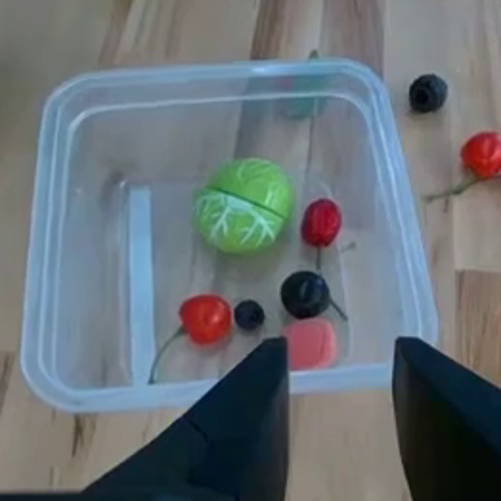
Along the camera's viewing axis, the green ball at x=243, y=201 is 30.7 centimetres out.
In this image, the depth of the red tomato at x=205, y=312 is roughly 30.7 centimetres.
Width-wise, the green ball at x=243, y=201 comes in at 5.3 centimetres.
